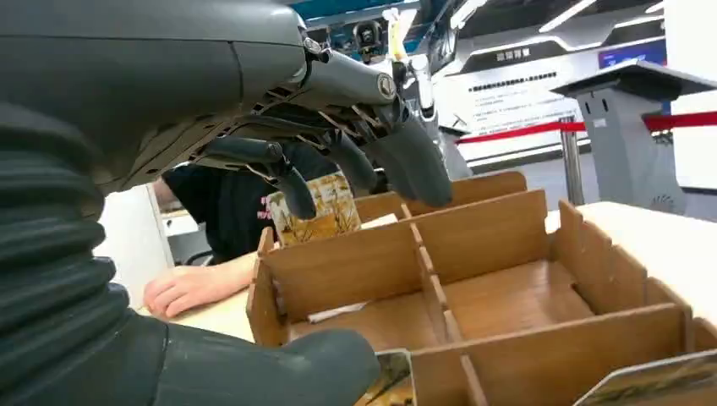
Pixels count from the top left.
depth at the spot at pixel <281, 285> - 24cm
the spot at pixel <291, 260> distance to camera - 23cm
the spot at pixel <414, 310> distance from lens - 23cm
